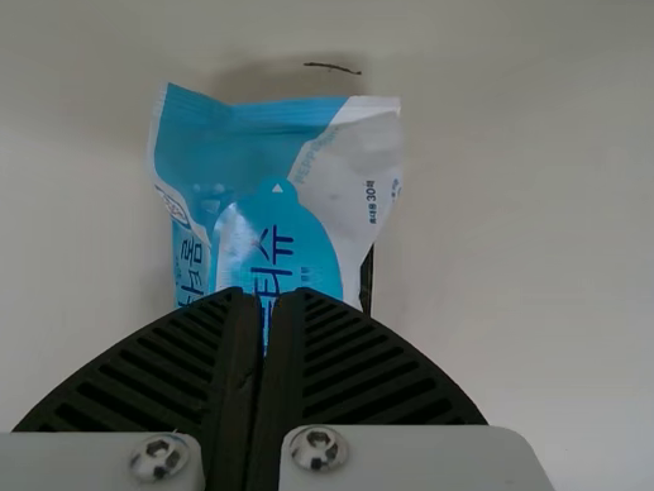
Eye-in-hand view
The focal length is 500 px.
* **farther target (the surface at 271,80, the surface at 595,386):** the surface at 595,386
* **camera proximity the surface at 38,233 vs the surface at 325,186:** the surface at 325,186
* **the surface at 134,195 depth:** 8 inches
